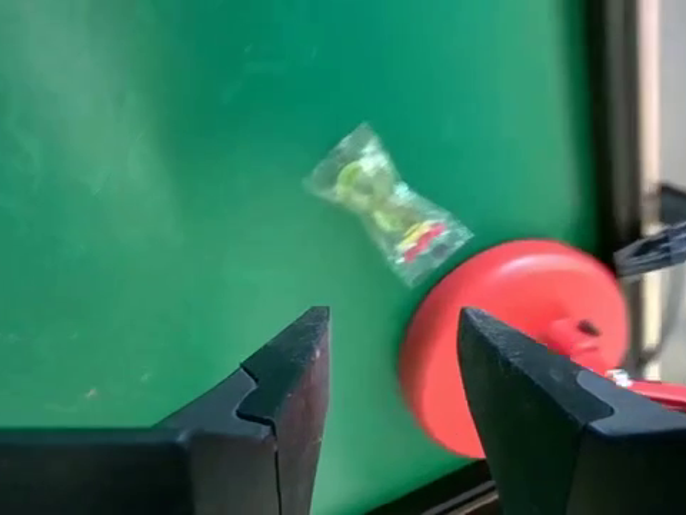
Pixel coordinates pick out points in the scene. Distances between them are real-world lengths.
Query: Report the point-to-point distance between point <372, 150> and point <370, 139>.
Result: 0.2 inches
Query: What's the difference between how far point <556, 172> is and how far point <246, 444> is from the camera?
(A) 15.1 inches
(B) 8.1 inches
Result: (B) 8.1 inches
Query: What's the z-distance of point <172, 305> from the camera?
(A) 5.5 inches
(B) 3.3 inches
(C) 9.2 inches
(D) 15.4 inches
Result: (C) 9.2 inches
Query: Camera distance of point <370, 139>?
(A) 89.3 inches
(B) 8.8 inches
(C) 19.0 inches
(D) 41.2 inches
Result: (B) 8.8 inches
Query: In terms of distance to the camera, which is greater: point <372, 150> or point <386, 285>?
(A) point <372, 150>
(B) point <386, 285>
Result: (B) point <386, 285>
